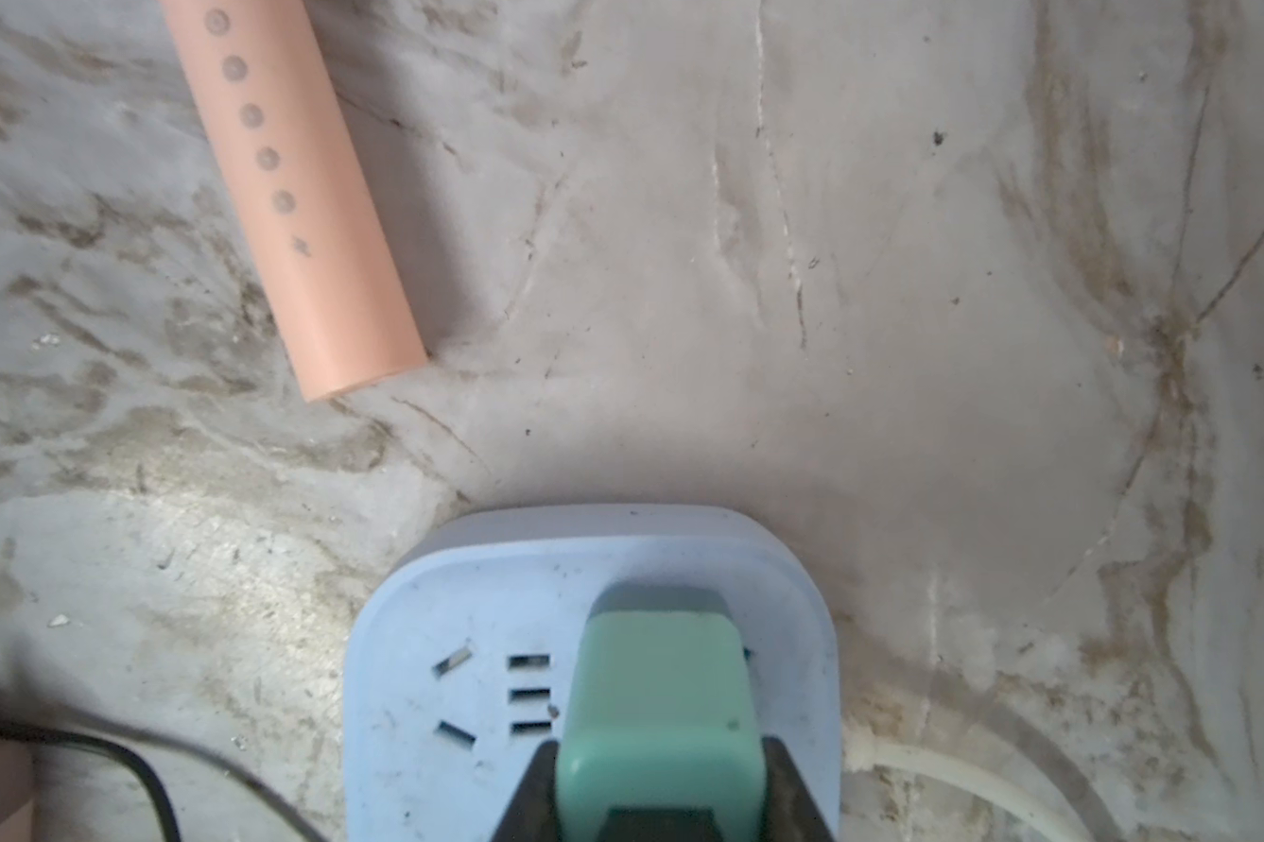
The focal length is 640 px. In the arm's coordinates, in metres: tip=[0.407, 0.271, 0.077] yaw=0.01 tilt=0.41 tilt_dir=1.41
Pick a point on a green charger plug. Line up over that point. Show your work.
Green charger plug: at (663, 713)
Where the gripper would land: (648, 626)
Error right in the picture ~ -0.002 m
Error up in the picture ~ 0.016 m (as if seen from straight overhead; perspective puts the point's pixel below the landing spot)
Picture right, in the arm's axes = (cos(yaw), sin(yaw)) = (cos(0.01), sin(0.01)) = (1.000, 0.010)
Picture up, in the arm's axes = (-sin(yaw), cos(yaw)) = (-0.010, 1.000)
Move = error right * picture right + error up * picture up = -0.002 * (1.000, 0.010) + 0.016 * (-0.010, 1.000) = (-0.002, 0.016) m
Target = tip + move = (0.407, 0.271) + (-0.002, 0.016) = (0.405, 0.287) m
Distance to move = sqrt((-0.002)**2 + 0.016**2) = 0.016 m
Lined up already (within 0.02 m)? 0.016 < 0.02, so yes
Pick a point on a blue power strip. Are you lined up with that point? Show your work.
Blue power strip: at (445, 734)
Where the gripper would land: (648, 626)
Error right in the picture ~ -0.040 m
Error up in the picture ~ -0.008 m
Picture right, in the arm's axes = (cos(yaw), sin(yaw)) = (cos(0.01), sin(0.01)) = (1.000, 0.010)
Picture up, in the arm's axes = (-sin(yaw), cos(yaw)) = (-0.010, 1.000)
Move = error right * picture right + error up * picture up = -0.040 * (1.000, 0.010) + (-0.008) * (-0.010, 1.000) = (-0.040, -0.008) m
Target = tip + move = (0.407, 0.271) + (-0.040, -0.008) = (0.367, 0.263) m
Distance to move = sqrt((-0.040)**2 + (-0.008)**2) = 0.041 m
Lined up (within 0.02 m)? 0.041 >= 0.02, so no
